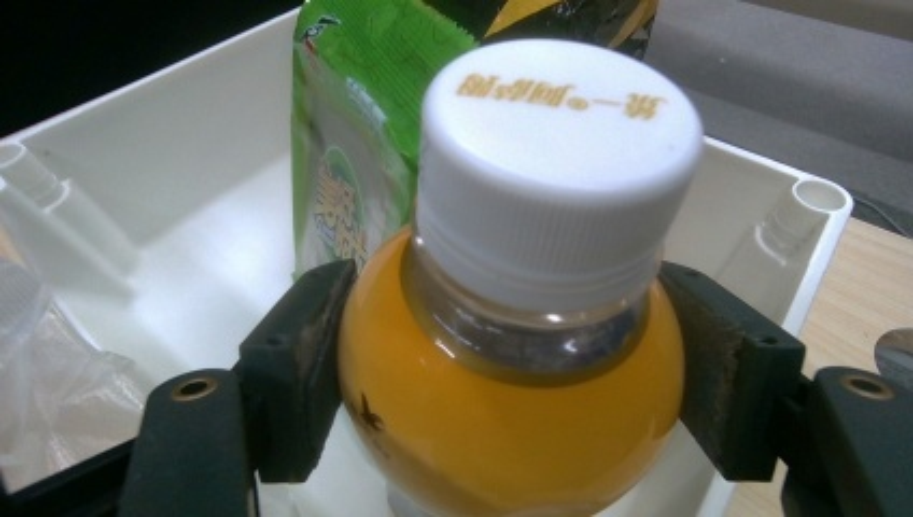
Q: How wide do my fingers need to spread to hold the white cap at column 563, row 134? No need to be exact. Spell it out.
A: twenty-nine millimetres
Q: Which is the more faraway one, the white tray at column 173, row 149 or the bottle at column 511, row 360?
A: the white tray
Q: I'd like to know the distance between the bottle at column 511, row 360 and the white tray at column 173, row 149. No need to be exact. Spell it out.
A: two hundred sixty millimetres
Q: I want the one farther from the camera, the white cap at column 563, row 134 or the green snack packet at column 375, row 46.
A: the green snack packet
